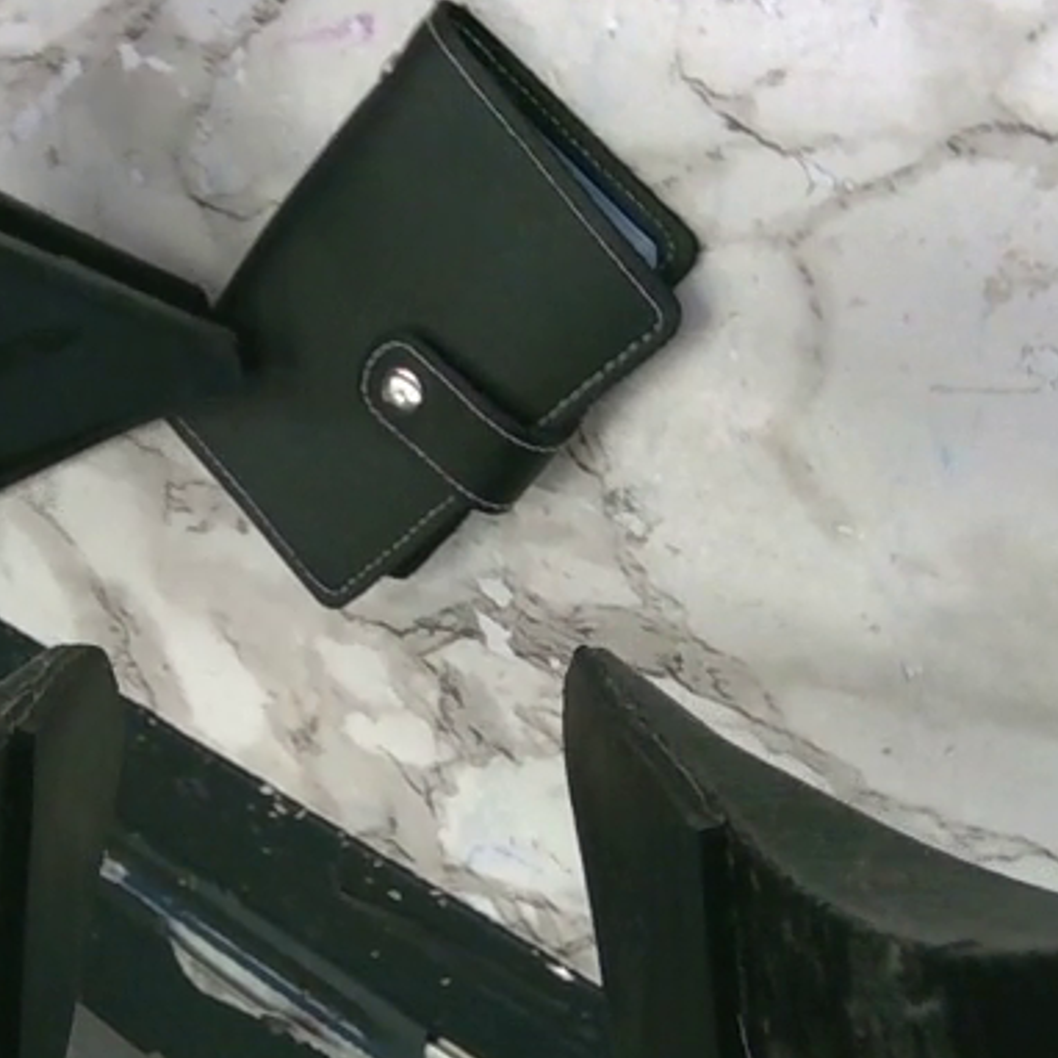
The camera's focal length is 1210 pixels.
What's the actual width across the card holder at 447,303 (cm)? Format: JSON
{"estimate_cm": 8}

